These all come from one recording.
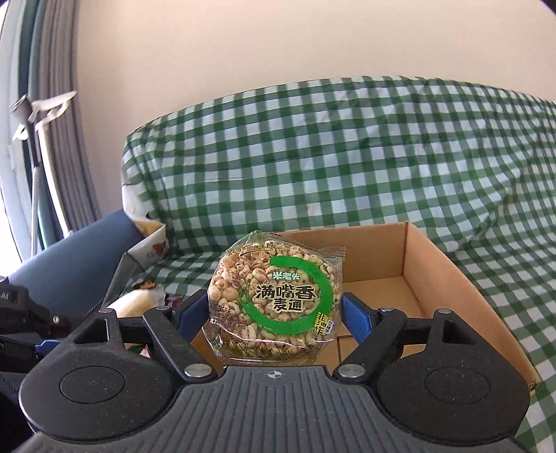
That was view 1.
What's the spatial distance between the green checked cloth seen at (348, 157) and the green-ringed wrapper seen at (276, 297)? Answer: Somewhere around 555 mm.
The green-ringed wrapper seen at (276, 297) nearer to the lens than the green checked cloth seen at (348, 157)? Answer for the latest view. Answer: yes
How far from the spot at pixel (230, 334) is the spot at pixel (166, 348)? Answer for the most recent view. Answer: Roughly 49 mm.
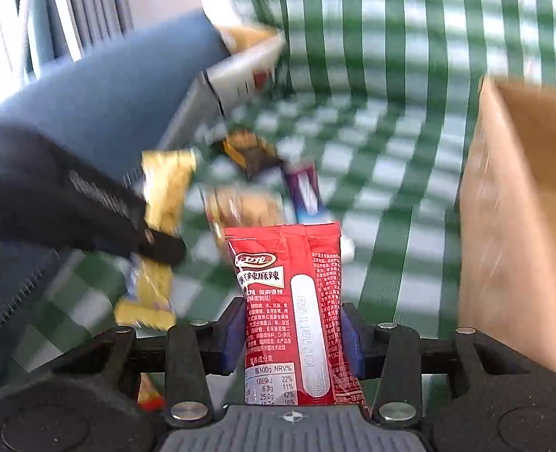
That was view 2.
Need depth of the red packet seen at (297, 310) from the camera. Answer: The camera is 139 mm from the red packet seen at (297, 310).
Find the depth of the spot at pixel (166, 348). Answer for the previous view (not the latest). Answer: About 65 mm from the camera.
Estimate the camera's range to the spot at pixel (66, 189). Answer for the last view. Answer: Its depth is about 101 mm.
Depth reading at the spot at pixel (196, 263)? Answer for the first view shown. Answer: 673 mm from the camera.
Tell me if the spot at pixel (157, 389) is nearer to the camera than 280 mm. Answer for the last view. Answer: yes
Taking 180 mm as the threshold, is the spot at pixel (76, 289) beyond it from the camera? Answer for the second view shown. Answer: yes
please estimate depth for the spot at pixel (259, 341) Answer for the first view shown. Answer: About 108 mm.
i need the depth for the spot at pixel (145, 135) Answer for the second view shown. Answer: Close to 361 mm.
